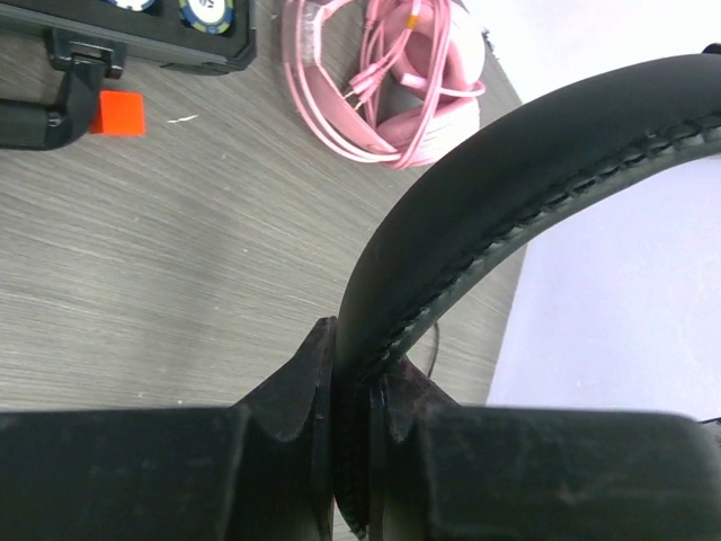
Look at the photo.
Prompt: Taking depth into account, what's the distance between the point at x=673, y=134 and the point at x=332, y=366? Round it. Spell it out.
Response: seven centimetres

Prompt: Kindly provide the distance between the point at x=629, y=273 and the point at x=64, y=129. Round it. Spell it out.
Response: eighty-one centimetres

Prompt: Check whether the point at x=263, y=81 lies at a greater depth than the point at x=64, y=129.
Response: yes

